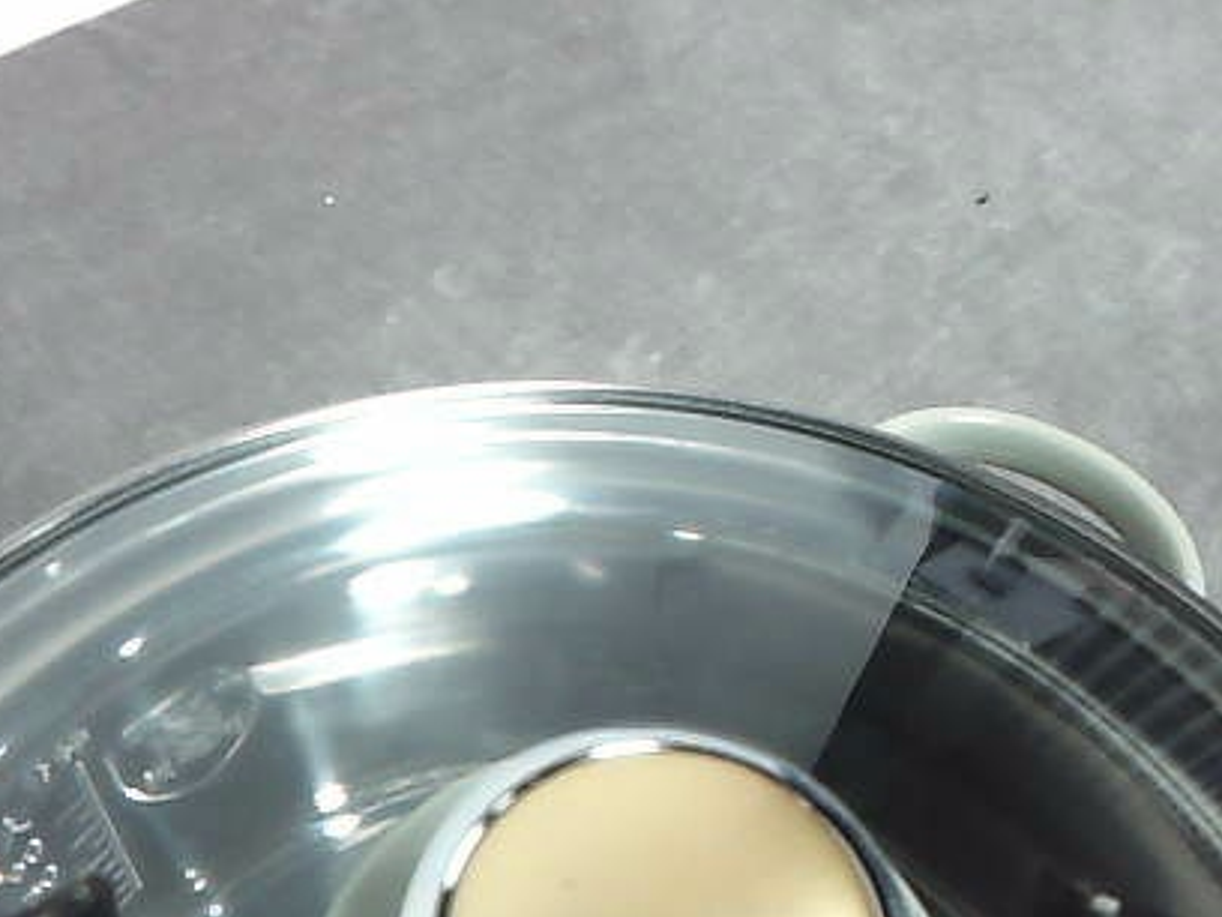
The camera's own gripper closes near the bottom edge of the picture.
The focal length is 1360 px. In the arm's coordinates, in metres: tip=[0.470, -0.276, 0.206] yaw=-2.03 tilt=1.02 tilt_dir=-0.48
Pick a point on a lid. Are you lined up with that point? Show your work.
Lid: at (205, 681)
Going straight down, the gripper lands at: (574, 914)
Offset right in the picture ≈ -0.057 m
Offset up in the picture ≈ 0.066 m
Picture right, in the arm's axes = (cos(yaw), sin(yaw)) = (cos(-2.03), sin(-2.03)) = (-0.443, -0.896)
Picture up, in the arm's axes = (-sin(yaw), cos(yaw)) = (0.896, -0.443)
Move = offset right × picture right + offset up × picture up = -0.057 × (-0.443, -0.896) + 0.066 × (0.896, -0.443) = (0.084, 0.022) m
Goal = tip + move = (0.470, -0.276) + (0.084, 0.022) = (0.554, -0.254) m
Distance to move = √(0.084² + 0.022²) = 0.087 m
Lined up (within 0.02 m)? 0.087 ≥ 0.02, so no
